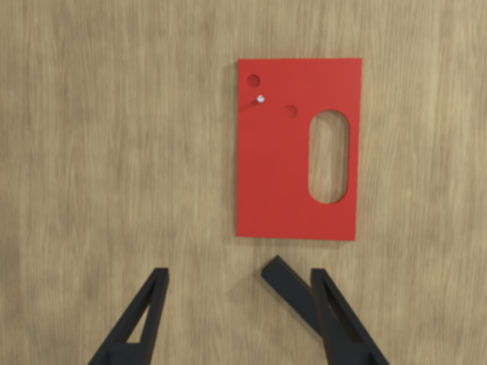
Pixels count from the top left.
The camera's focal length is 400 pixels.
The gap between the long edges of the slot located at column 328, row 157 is 0.041 m.
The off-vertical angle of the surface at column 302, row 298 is 90 deg.
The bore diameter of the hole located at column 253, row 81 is 0.014 m.
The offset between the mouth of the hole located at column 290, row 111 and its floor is 0.003 m.
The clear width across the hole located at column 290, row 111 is 0.014 m.
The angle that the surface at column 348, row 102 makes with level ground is 0 deg.
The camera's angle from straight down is 9 deg.
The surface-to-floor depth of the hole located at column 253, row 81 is 0.005 m.
